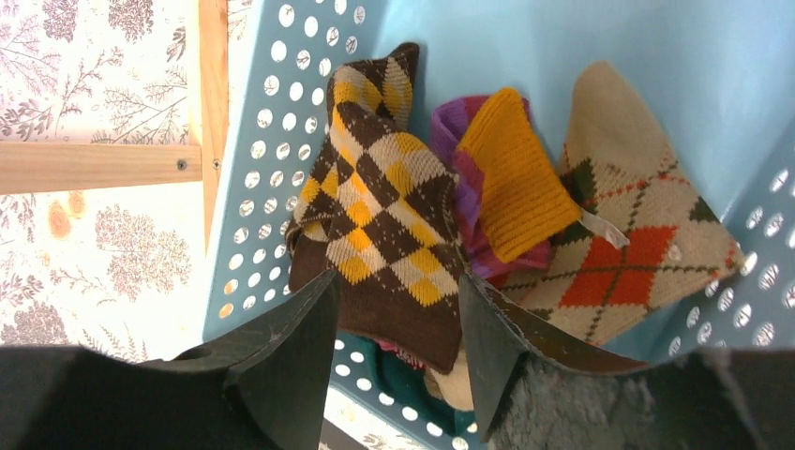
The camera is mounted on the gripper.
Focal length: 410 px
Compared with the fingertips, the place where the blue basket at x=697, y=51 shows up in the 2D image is higher.
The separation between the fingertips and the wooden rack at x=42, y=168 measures 187 millimeters.
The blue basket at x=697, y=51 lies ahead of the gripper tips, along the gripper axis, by 83 millimeters.
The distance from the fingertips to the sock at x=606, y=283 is 86 millimeters.
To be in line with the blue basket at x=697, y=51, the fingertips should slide 124 millimeters to the right.
